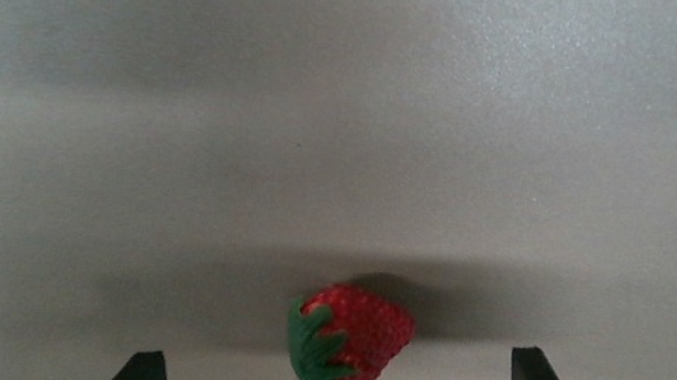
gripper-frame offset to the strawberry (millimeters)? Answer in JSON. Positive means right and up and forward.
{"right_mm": 2, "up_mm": 4, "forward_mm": 8}
